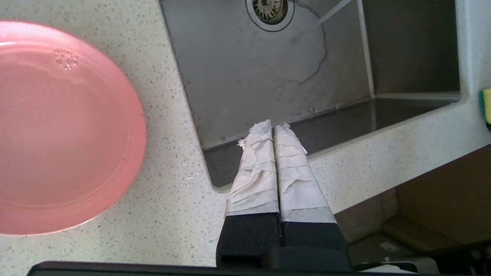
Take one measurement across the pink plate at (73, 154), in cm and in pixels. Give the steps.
Physical size ≈ 18.4 cm
Edge pixels: (73, 36), (73, 227)
Apparent size = 227 - 36 = 191 px
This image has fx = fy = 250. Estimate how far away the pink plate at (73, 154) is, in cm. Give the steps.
Distance = focal length * physical size / apparent size = 250 * 18.4 / 191 = 24.1 cm
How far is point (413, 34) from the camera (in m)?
0.516
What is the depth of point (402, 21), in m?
0.531
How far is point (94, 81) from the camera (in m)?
0.257
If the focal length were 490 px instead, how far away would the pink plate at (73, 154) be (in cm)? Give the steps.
Distance = focal length * physical size / apparent size = 490 * 18.4 / 191 = 47.2 cm
